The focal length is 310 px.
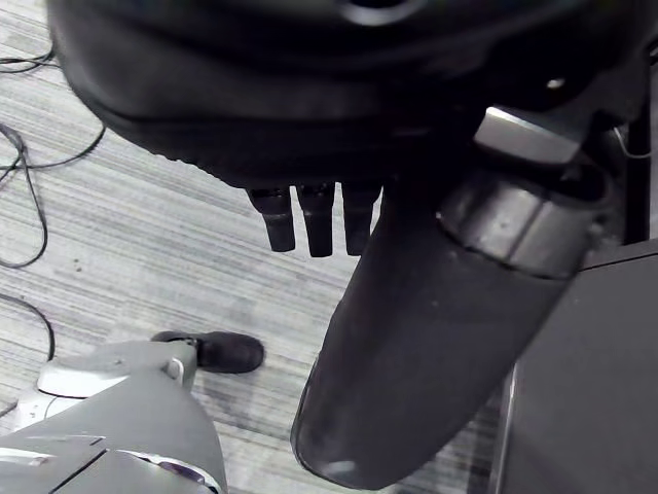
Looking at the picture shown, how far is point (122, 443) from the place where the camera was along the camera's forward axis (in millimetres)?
165

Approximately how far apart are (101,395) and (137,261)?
0.382 metres

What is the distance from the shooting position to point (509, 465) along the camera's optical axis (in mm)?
327

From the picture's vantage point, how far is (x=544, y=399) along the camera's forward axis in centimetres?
31.5

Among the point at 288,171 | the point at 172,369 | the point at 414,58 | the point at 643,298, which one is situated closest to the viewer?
the point at 414,58

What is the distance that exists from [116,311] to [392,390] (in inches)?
23.56

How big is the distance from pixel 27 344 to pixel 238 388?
340 mm

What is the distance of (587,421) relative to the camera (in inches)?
10.56

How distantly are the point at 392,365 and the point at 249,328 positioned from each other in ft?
1.737

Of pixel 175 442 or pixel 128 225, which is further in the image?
pixel 128 225

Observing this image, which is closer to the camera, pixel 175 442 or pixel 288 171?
pixel 288 171

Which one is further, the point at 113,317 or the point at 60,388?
the point at 113,317

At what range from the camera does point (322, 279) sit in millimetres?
604

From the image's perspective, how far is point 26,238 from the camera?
1.704ft

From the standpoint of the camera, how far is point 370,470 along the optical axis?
0.313 feet

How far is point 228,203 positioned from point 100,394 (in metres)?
0.423

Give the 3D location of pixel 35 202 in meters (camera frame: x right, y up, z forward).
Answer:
(-0.525, 0.100, 0.531)

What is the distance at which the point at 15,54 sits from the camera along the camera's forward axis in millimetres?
562

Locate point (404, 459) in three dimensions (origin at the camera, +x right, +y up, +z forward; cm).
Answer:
(1.8, -5.6, 8.8)

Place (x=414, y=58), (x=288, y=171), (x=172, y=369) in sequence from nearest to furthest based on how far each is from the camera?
(x=414, y=58)
(x=288, y=171)
(x=172, y=369)

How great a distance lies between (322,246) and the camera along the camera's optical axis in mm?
164

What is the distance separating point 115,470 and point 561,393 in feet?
1.164

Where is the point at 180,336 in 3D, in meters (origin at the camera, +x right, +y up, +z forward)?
(-0.275, -0.128, 0.531)
